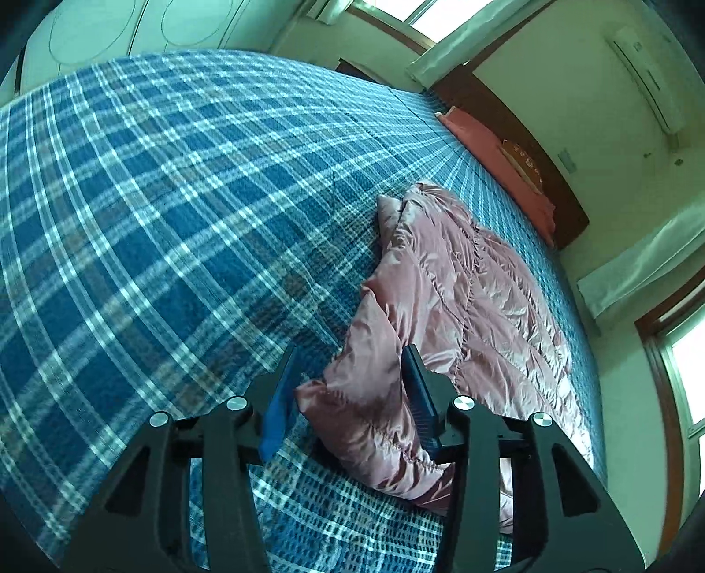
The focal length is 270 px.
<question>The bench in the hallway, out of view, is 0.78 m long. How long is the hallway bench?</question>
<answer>The hallway bench is 0.78 m long.</answer>
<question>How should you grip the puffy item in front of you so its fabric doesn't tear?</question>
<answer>Gently, by a thick fold</answer>
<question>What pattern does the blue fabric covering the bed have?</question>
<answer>Plaid</answer>
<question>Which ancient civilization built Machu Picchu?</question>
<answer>Machu Picchu was built by the Inca in the fifteenth century.</answer>
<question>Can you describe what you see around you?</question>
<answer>I'm in a bedroom, above a large bed with a blue and white covering and a shiny pink quilted item lying on it. At the far end there are reddish-orange cushions against a dark wooden headboard. There are bright windows with pale curtains, and an air conditioner is mounted on the wall.</answer>
<question>Tell me how far into the scene the blue-and-white plaid bedspread near (153, 211) sits, measured from the camera. I need it in cm.</question>
<answer>11.0</answer>
